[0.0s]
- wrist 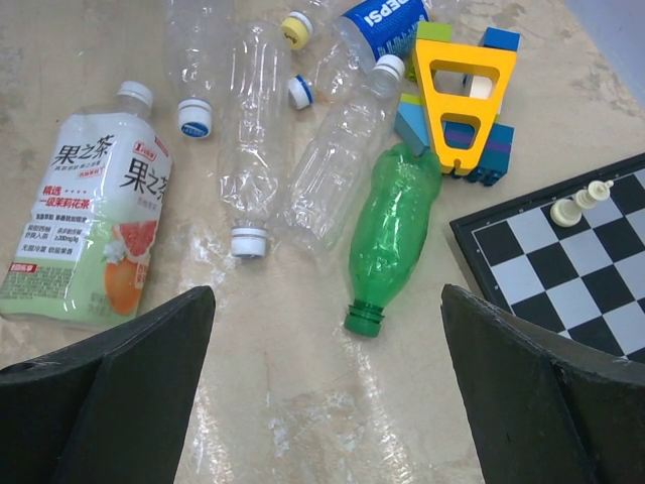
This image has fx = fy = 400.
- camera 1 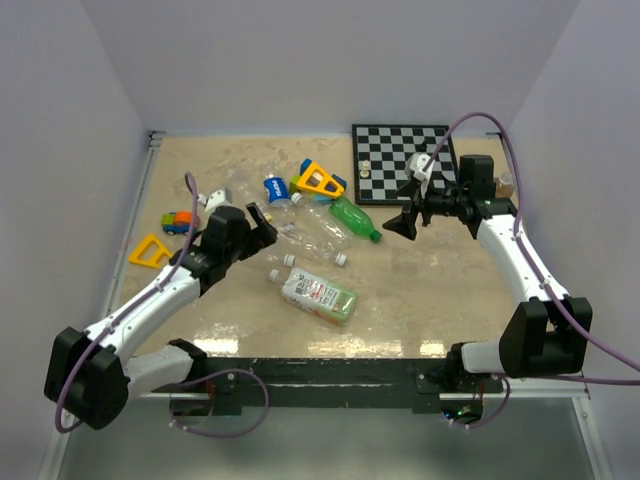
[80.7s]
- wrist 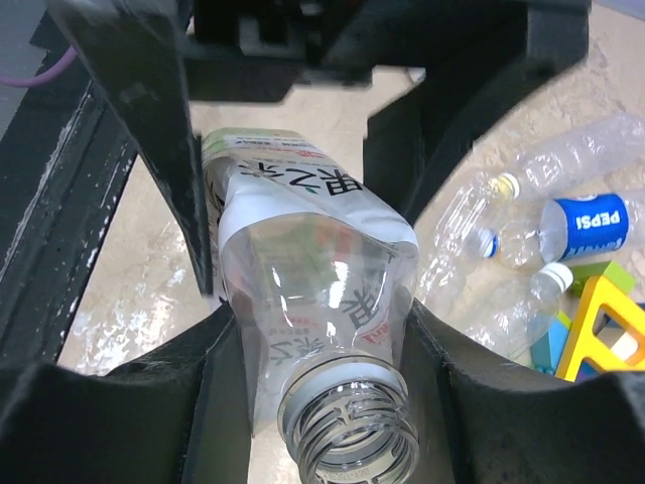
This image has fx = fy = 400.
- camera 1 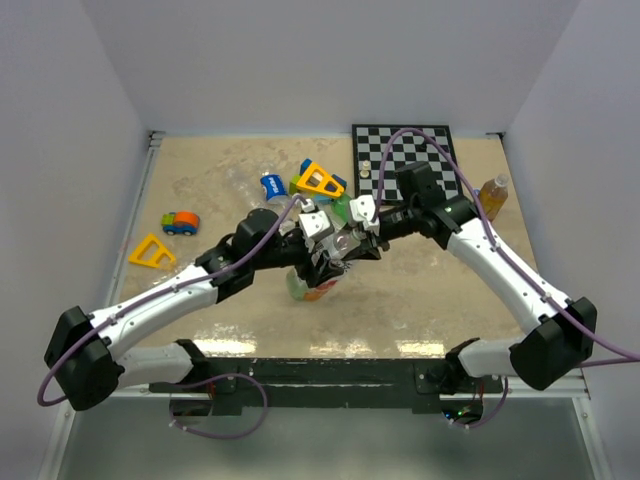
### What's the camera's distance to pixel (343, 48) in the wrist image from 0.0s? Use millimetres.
411 millimetres

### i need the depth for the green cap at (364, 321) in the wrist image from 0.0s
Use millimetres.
319 millimetres

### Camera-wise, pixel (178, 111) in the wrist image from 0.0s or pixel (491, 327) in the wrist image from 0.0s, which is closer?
Pixel (491, 327) in the wrist image from 0.0s

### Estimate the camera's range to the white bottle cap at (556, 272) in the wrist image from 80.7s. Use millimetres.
391 millimetres

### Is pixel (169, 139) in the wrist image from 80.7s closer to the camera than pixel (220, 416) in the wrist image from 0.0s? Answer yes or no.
Yes

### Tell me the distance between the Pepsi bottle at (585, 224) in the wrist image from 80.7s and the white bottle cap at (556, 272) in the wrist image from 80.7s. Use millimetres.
62 millimetres

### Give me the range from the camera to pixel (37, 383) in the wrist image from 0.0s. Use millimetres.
62 millimetres

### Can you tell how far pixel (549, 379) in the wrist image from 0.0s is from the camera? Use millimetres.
76 millimetres

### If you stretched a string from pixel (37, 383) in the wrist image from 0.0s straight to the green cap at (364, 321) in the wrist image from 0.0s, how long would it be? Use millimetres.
270 millimetres

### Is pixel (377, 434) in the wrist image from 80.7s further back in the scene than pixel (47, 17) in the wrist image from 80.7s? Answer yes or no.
No

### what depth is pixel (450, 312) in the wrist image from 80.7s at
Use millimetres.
380 millimetres

